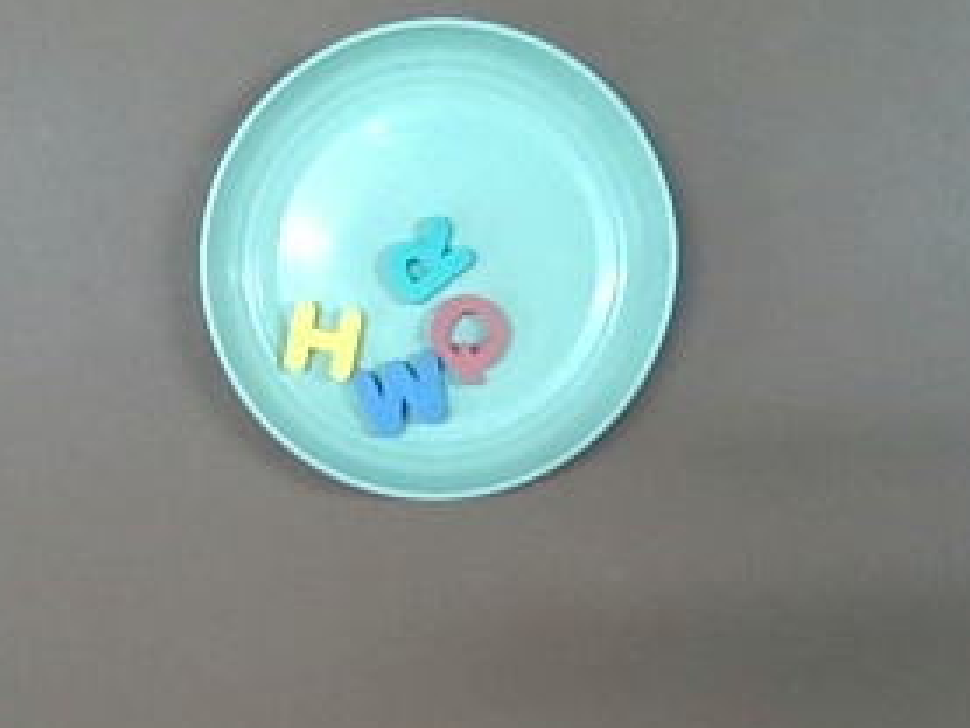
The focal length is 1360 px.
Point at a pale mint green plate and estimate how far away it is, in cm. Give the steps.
Position in the image: (460, 120)
Opposite edges: (201, 260), (677, 260)
Span in the image = 677 - 201 = 476 px
Real span ~ 19.9 cm
Distance = focal length * real span / span in the image = 1360 * 19.9 / 476 = 56.9 cm
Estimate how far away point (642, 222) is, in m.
0.567
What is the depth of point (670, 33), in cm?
57.5
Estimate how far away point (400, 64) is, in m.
0.569
